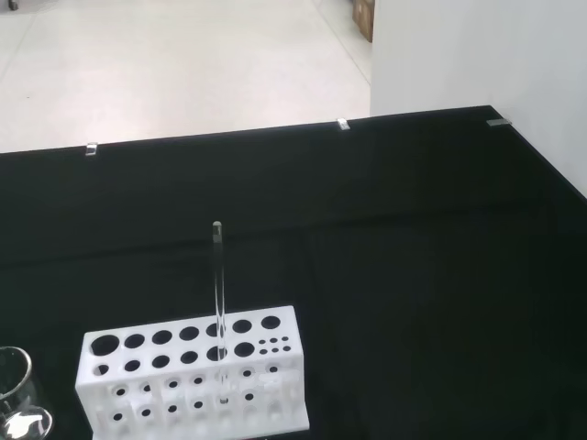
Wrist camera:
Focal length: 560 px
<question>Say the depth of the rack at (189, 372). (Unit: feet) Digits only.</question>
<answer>1.9</answer>
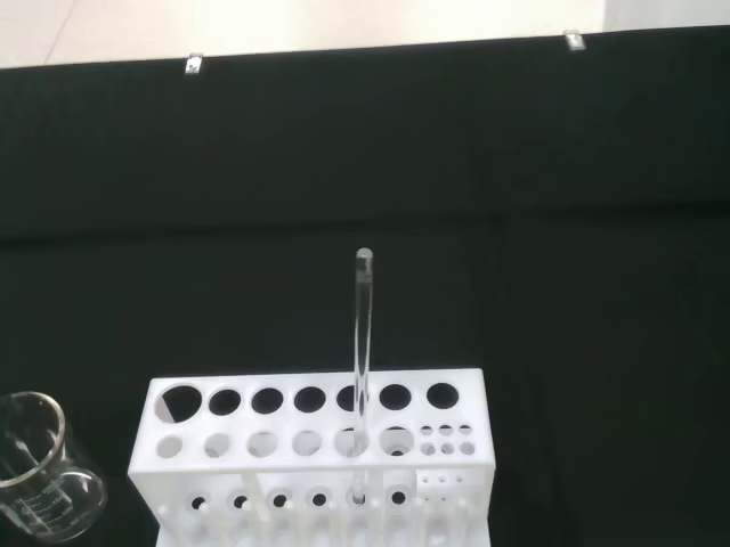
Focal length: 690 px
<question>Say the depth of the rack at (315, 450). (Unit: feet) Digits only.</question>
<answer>1.5</answer>
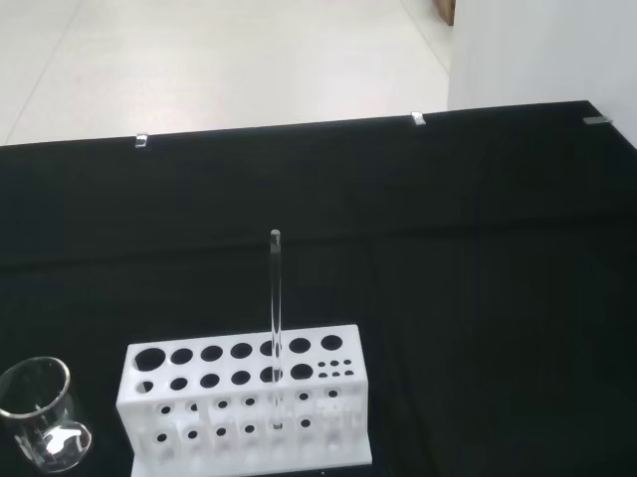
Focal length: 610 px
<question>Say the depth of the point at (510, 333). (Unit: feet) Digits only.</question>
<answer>2.3</answer>
